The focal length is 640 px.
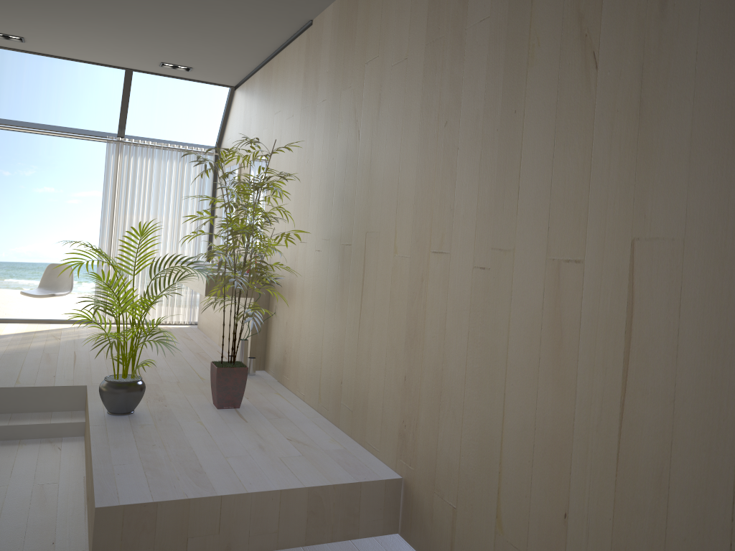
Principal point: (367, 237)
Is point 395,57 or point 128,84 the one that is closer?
point 395,57

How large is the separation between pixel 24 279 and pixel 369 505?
51.0 feet

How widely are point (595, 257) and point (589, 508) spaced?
2.55 feet

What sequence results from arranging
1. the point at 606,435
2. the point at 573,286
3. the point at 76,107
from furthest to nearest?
the point at 76,107 > the point at 573,286 > the point at 606,435

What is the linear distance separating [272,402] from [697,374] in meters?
3.09

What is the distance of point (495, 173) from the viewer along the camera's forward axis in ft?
8.31

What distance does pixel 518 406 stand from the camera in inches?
90.7

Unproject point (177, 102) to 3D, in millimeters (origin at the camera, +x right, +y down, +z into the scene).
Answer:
(-5106, -3637, 17089)

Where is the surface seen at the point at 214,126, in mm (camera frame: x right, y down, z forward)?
(-4153, -3017, 17301)

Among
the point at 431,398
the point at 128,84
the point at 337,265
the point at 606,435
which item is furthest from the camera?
the point at 128,84

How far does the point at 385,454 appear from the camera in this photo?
10.5ft

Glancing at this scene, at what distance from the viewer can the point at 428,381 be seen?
289 centimetres

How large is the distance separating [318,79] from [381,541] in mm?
3047

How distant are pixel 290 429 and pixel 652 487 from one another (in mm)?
2312

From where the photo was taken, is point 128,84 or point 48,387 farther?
point 128,84

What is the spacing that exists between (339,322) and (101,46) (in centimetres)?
380

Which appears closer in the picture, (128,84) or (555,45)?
(555,45)

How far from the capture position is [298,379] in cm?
449

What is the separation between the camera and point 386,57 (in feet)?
11.6

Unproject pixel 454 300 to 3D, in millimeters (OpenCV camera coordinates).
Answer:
(376, 274, 2736)

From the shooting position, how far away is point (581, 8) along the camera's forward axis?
7.08 ft

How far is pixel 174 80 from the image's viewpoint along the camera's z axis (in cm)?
1707

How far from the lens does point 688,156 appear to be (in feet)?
5.68
